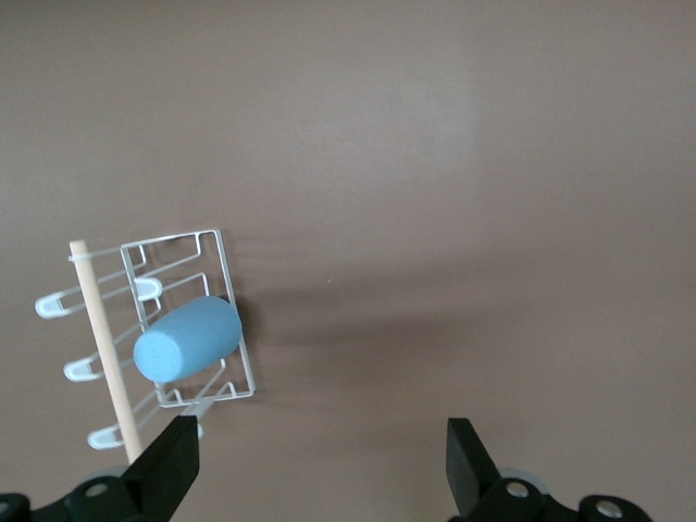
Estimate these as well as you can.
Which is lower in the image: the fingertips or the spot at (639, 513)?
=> the spot at (639, 513)
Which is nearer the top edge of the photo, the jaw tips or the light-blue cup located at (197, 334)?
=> the light-blue cup located at (197, 334)
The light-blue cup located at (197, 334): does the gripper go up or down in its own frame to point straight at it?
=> down
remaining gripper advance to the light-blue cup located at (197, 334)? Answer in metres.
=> 0.265 metres
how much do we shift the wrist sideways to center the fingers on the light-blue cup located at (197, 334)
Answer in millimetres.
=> left by 148 millimetres
